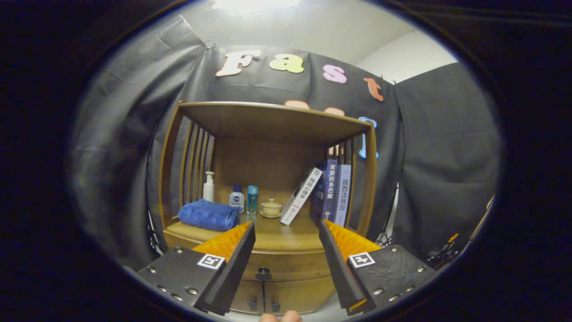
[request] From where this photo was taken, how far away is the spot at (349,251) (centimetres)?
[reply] 8.2 cm
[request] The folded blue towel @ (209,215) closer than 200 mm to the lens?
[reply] No
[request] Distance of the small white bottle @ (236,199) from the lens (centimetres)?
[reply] 54.2 cm
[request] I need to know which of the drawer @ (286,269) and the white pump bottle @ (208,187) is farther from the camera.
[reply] The white pump bottle
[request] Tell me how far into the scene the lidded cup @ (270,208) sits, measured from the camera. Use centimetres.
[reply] 52.5 cm
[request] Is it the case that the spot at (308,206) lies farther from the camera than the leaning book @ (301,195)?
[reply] Yes
